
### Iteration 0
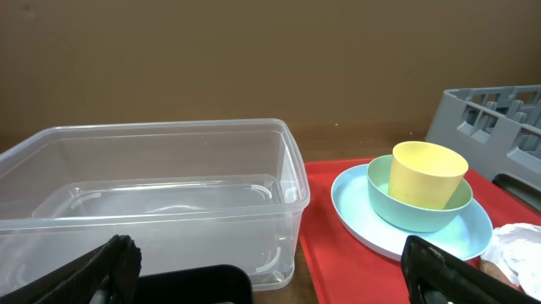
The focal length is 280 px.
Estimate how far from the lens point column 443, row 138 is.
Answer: 50 cm
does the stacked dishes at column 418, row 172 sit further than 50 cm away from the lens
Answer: nope
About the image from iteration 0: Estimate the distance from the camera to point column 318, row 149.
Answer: 52 cm
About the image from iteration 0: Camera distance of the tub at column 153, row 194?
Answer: 39 cm

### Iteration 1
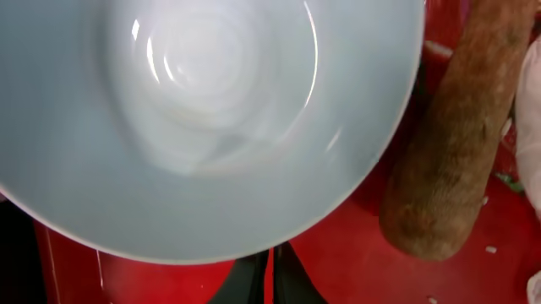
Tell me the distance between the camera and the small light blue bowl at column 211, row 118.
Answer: 11 cm
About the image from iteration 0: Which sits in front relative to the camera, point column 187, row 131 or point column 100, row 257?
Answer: point column 100, row 257
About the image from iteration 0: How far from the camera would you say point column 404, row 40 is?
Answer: 57 cm
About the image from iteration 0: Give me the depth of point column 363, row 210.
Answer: 35 cm
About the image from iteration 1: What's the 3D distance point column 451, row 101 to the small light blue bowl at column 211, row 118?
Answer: 9 cm
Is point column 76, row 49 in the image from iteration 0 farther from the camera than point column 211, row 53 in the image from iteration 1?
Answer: yep
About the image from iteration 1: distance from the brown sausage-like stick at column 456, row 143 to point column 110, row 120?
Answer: 13 cm
